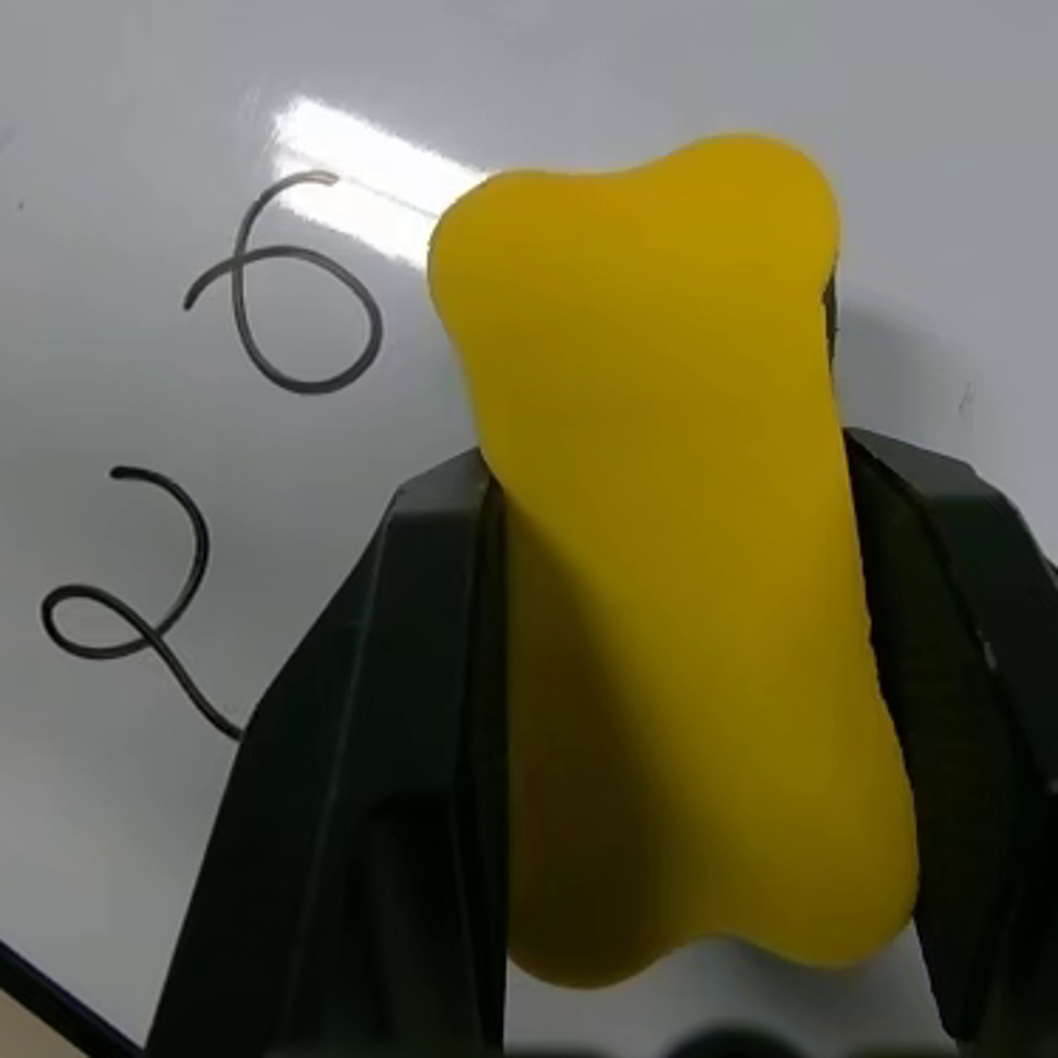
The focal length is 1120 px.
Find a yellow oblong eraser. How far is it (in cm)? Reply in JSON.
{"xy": [705, 765], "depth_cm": 8.3}
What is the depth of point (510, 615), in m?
0.09
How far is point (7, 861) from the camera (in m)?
0.15
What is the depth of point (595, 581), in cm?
8.5
